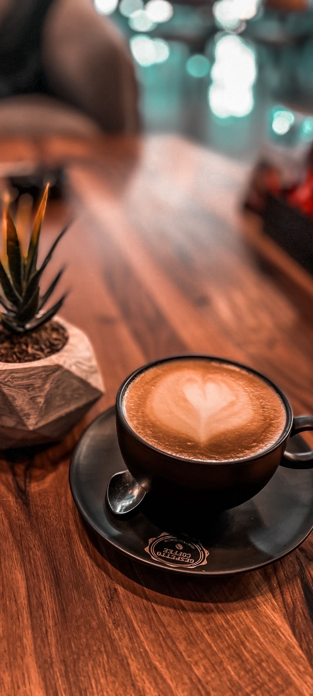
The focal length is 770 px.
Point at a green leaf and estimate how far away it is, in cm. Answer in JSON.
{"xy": [35, 237], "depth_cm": 43.6}
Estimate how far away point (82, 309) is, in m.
0.615
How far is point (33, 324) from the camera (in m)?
0.439
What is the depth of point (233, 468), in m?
0.356
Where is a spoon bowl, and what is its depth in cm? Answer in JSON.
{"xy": [124, 493], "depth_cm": 39.7}
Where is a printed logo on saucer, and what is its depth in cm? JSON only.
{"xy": [176, 551], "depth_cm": 37.0}
